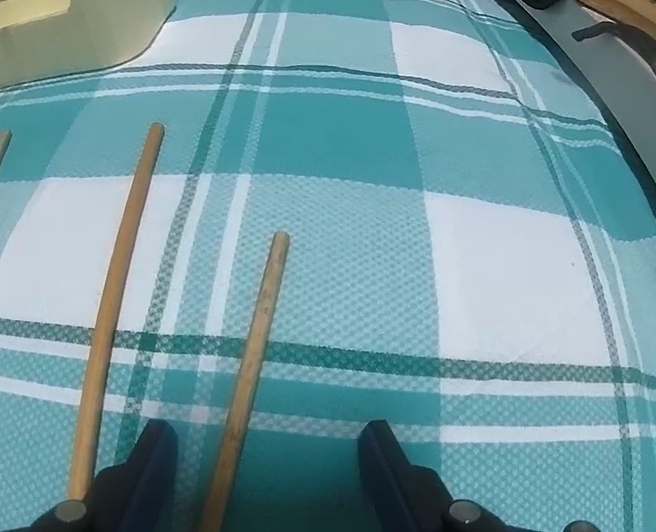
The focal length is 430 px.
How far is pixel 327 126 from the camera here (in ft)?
0.65

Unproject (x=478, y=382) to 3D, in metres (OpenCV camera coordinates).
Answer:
(0.051, 0.037, 0.133)

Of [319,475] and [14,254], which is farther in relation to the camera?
[14,254]

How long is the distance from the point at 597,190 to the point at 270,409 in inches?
8.03

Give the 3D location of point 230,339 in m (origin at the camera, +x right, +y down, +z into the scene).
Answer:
(-0.031, 0.024, 0.133)

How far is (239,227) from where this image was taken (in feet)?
0.52

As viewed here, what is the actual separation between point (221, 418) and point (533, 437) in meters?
0.10

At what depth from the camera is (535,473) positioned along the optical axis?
116 mm

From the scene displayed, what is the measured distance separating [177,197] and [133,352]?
0.226 ft

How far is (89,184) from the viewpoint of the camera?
16.8 cm

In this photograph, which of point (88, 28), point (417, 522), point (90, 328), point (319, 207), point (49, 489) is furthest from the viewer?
point (88, 28)

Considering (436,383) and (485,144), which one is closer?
(436,383)

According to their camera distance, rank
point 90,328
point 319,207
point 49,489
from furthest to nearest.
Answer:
point 319,207, point 90,328, point 49,489

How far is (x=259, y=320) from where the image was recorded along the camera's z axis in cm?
13.8

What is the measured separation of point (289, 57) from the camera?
0.778 ft

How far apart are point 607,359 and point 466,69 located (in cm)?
19.8

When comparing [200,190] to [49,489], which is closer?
[49,489]

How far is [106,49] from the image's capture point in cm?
21.7

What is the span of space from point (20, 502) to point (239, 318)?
0.10 meters

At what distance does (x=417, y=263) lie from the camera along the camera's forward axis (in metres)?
0.16

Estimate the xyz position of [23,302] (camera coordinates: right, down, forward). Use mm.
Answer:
(-115, 11, 132)

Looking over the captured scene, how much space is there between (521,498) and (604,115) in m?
0.27

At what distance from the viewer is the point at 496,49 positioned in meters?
0.28
